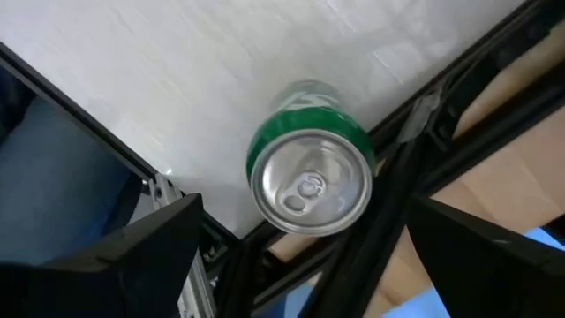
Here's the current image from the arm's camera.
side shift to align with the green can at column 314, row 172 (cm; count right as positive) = 0.5
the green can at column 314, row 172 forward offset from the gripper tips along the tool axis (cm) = 2.2
